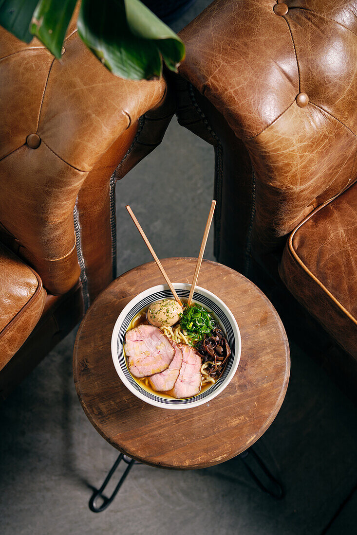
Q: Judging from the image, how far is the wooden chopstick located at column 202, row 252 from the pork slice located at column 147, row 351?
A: I get 18.1 centimeters.
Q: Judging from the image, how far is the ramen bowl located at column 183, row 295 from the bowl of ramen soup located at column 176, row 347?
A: I get 8.7 centimeters.
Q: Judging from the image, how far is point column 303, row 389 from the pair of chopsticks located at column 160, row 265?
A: I get 56.1 centimeters.
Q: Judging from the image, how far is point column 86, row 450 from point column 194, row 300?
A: I get 50.1 centimeters.
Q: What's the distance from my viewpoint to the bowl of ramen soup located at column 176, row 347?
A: The bowl of ramen soup located at column 176, row 347 sits about 106.7 centimeters away.
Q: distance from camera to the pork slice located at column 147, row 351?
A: The depth is 105.5 centimeters.
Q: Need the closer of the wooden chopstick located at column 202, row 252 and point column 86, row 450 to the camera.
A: The wooden chopstick located at column 202, row 252 is closer to the camera.
